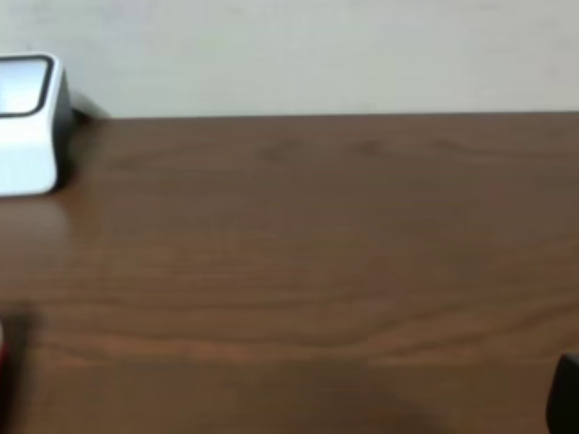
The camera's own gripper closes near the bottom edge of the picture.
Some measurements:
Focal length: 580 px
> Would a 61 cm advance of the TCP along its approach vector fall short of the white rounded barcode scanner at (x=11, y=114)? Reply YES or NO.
NO.
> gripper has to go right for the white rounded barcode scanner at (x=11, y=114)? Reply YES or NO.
NO.
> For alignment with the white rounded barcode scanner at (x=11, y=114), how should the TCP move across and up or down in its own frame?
Left: 19.2 cm; down: 5.5 cm.
